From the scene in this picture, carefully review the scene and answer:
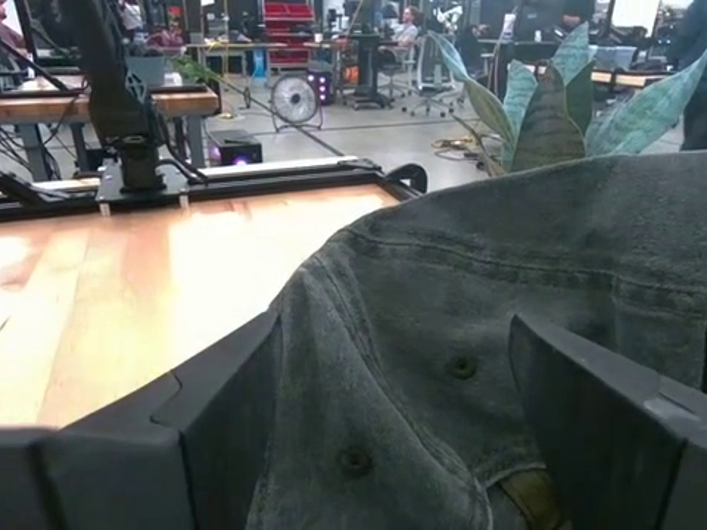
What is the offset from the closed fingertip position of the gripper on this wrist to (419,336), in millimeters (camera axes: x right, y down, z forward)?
(14, 7, 58)

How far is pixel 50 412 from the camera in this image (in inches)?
12.62

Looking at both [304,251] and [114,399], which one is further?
[304,251]

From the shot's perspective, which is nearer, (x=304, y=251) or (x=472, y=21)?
(x=304, y=251)

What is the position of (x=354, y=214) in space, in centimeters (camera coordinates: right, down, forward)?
(0.1, -7.2, 67.3)

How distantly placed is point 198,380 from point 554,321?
12.9 centimetres

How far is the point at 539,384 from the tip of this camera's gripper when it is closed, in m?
0.032

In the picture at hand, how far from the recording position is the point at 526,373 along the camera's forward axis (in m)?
0.099

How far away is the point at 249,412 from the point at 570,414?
0.055 metres

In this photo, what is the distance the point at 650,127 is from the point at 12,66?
254.2 cm

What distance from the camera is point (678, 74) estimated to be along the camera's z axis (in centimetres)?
32.6

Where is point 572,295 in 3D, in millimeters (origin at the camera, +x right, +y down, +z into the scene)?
(74, 10, 162)

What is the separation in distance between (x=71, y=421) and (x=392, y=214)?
27.6 cm

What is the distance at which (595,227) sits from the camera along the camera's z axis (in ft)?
0.523

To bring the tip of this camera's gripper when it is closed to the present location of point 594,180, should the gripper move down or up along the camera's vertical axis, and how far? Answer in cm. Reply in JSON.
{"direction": "up", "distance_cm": 4.7}

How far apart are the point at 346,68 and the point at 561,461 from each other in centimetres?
509.1

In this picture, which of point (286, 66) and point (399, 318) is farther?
point (286, 66)

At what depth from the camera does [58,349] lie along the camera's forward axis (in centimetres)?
38.6

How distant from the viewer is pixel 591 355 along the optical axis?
0.082 metres

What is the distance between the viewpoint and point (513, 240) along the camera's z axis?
6.62 inches

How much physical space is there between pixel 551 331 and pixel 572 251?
80 millimetres

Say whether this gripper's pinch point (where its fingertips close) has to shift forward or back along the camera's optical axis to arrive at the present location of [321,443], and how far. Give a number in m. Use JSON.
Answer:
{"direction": "forward", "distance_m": 0.036}

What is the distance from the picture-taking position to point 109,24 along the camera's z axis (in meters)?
0.544

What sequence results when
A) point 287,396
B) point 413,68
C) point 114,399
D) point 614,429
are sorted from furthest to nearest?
point 413,68 → point 114,399 → point 287,396 → point 614,429

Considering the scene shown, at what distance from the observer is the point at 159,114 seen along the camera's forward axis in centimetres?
66.6

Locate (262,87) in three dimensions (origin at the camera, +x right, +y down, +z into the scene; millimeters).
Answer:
(-870, -1705, 4546)

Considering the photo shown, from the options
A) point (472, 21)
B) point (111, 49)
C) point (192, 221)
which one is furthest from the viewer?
point (472, 21)
